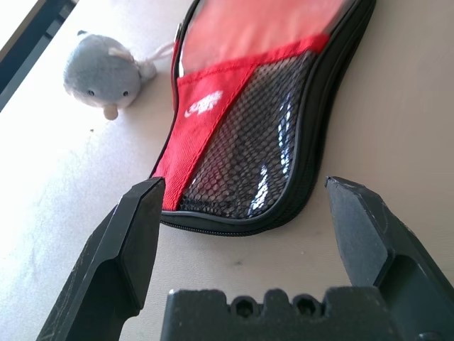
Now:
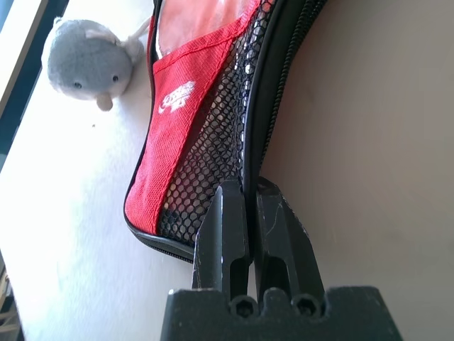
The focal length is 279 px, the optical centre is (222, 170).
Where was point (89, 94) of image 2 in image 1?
[98, 103]
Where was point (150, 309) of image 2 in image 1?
hidden
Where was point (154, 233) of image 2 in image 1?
moved
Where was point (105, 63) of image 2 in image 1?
[120, 79]
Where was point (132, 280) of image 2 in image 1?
hidden
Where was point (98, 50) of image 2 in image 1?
[117, 67]
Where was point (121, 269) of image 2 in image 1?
hidden
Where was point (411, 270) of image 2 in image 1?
hidden
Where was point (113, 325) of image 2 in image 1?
hidden
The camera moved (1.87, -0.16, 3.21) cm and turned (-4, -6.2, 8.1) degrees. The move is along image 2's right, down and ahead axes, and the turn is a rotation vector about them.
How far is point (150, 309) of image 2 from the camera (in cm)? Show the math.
Match in image 1: hidden, so can't triangulate
Estimated depth ≈ 18.4 cm
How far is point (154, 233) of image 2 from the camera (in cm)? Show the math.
Match in image 1: it moved, so can't triangulate
Estimated depth ≈ 14.7 cm
